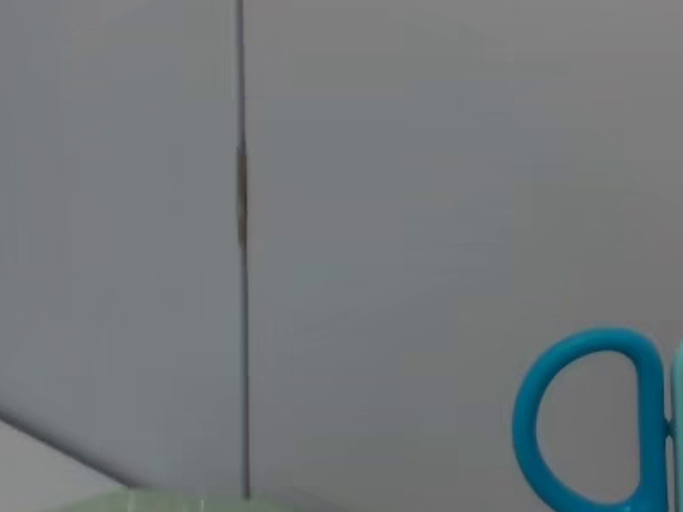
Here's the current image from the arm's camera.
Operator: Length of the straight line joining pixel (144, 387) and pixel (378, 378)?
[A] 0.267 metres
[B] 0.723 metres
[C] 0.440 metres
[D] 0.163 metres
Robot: D
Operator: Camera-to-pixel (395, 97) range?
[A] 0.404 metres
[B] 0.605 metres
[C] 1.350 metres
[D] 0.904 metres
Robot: A
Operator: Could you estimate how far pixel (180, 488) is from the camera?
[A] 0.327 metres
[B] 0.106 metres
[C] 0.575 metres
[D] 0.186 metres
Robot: C
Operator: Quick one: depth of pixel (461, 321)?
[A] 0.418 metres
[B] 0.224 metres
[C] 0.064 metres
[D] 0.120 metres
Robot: A
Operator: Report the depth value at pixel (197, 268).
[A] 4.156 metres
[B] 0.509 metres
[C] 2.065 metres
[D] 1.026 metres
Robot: B
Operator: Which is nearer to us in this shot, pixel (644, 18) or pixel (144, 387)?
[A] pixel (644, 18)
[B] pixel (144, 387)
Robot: A
